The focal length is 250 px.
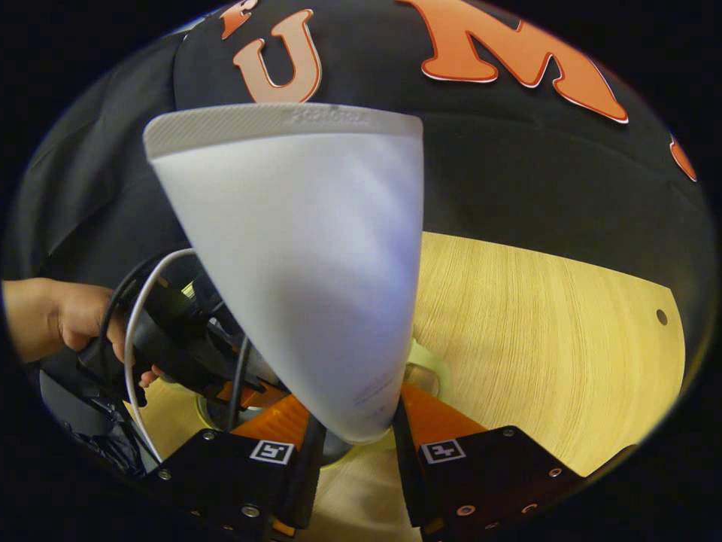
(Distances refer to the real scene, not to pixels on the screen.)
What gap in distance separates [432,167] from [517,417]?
0.48 meters

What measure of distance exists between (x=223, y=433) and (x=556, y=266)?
0.58 meters

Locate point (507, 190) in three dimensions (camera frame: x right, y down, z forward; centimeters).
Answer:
(27.6, -17.5, 37.0)

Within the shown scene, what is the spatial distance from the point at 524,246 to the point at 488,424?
42.2 cm

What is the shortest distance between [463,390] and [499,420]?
0.241 ft

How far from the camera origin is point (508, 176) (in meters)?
0.34

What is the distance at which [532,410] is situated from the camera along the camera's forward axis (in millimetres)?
201

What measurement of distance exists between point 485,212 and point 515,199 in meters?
0.07

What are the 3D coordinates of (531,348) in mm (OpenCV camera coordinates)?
(260, 130, 279)

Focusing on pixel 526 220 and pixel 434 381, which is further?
pixel 526 220

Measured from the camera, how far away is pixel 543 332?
0.29 metres

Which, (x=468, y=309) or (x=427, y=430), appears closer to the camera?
(x=427, y=430)

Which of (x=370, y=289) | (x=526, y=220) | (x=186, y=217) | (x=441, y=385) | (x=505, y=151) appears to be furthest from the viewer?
(x=526, y=220)

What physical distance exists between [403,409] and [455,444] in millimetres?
42

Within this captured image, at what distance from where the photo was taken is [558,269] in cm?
38.2

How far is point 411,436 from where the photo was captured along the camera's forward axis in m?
0.07

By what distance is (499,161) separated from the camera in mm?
331

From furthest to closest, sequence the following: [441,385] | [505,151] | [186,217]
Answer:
1. [505,151]
2. [441,385]
3. [186,217]

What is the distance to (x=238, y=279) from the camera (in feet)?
0.16

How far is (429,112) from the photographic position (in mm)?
313

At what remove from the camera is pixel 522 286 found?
37.9cm

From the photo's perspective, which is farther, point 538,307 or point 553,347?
point 538,307

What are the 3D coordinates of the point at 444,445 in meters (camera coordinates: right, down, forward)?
(0.031, 0.070, 0.060)
